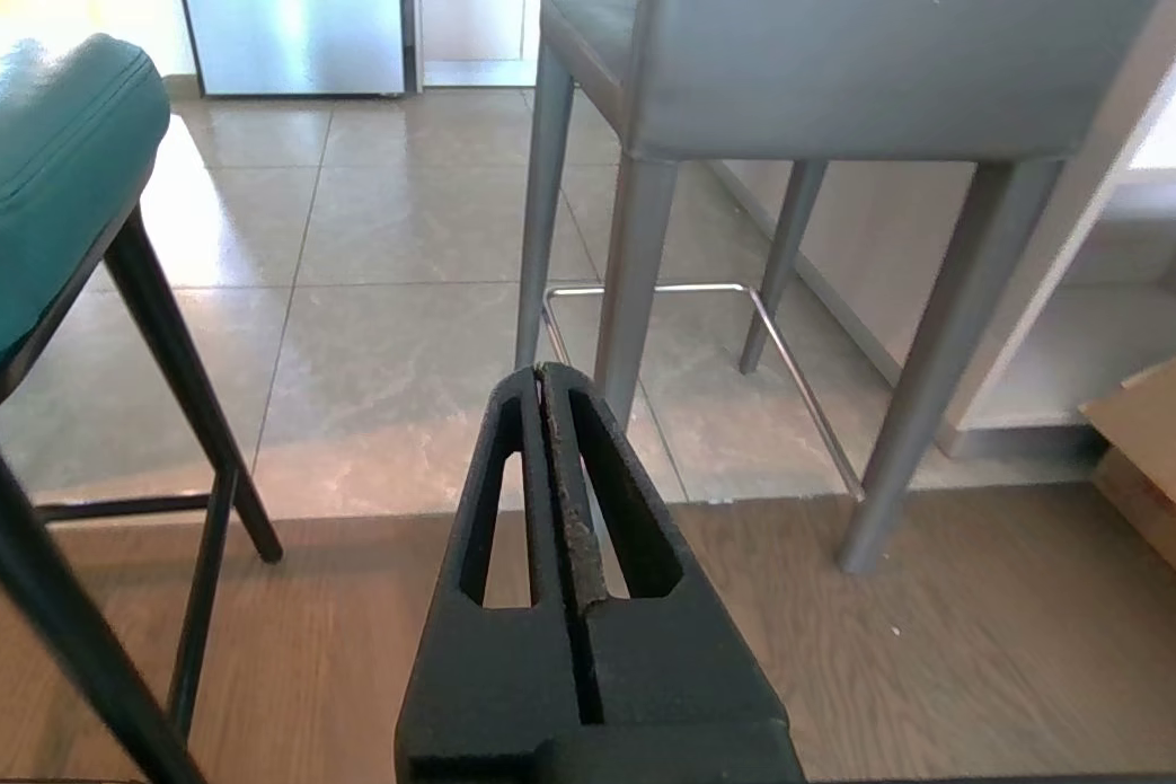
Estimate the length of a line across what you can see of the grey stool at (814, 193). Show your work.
Physical size ~ 56.4 cm
Endpoints: (539, 57), (1004, 288)
Apparent size = sqrt((1004 - 539)**2 + (288 - 57)**2) = 519 px
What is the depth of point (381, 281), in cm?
144.9
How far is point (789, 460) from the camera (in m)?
1.086
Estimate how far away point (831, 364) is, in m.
1.265
